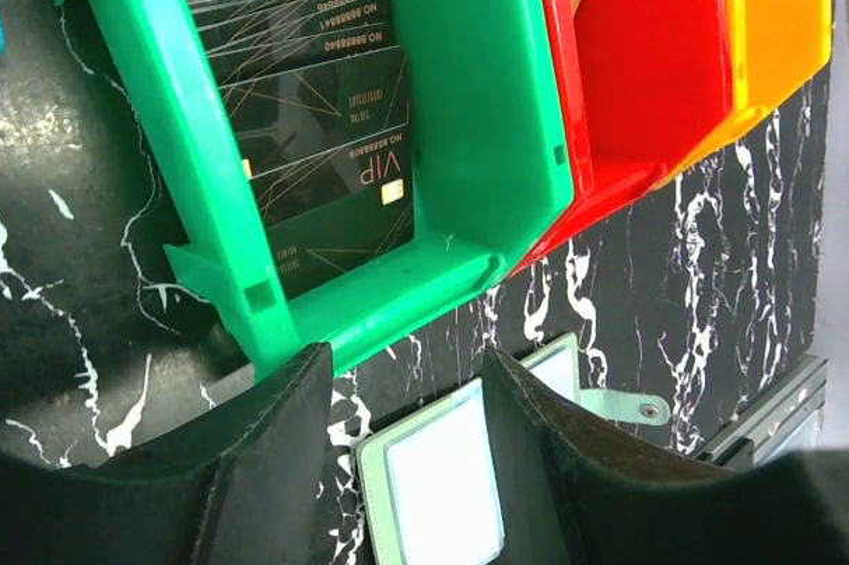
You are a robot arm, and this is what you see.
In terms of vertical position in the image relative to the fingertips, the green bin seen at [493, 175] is further up.
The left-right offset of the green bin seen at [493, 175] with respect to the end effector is 3.2cm to the right.
